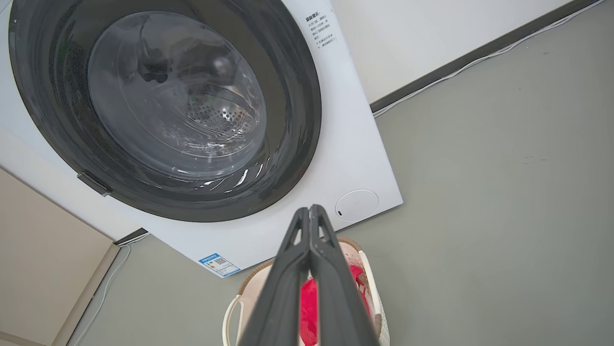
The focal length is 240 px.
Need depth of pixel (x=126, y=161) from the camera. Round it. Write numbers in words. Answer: fifty centimetres
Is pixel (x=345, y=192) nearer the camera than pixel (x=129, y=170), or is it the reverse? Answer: pixel (x=129, y=170)
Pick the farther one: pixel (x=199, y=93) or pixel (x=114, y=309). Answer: pixel (x=114, y=309)
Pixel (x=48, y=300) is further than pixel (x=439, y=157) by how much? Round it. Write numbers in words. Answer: forty-four centimetres
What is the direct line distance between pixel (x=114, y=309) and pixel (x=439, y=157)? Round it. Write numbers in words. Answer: one hundred fifty-seven centimetres
